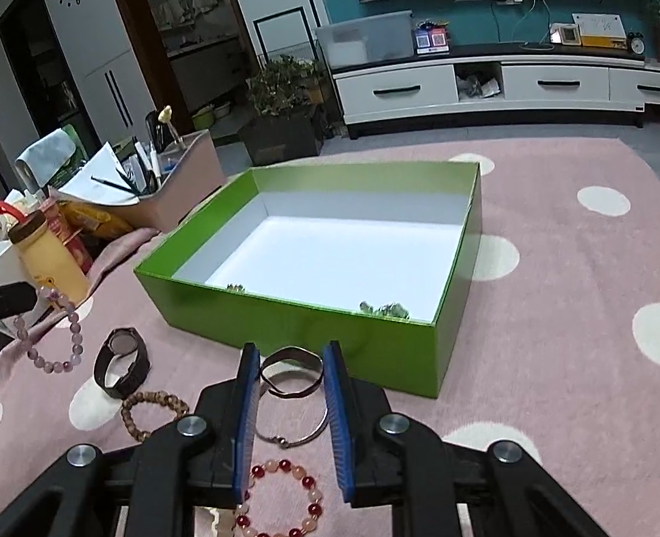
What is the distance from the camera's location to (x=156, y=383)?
298mm

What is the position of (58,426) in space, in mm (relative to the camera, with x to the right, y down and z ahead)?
(-258, 157, 269)

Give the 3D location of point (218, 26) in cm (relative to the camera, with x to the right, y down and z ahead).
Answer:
(-118.3, -269.0, 340.2)

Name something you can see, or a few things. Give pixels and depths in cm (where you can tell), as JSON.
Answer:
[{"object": "cream watch", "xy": [212, 533], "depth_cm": 18.3}, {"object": "brown wooden bead bracelet", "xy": [151, 411]}, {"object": "yellow bear bottle", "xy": [53, 262], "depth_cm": 40.3}, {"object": "dark metal ring-shaped bangle", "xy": [291, 373]}]

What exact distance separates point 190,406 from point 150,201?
0.35 m

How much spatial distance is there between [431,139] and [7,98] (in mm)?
3799

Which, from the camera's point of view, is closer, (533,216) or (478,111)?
(533,216)

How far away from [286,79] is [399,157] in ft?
5.28

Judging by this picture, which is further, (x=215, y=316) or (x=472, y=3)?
(x=472, y=3)

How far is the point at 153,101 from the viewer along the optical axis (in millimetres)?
2376

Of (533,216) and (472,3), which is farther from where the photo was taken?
(472,3)

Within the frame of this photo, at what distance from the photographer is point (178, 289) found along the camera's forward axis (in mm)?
292

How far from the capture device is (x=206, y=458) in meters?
0.07

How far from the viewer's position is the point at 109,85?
2329mm

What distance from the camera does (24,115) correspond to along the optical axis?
2.58 m

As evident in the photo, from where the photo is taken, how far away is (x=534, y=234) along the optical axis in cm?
33.7

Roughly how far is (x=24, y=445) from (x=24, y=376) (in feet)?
0.38

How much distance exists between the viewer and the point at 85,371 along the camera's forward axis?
32.8 centimetres
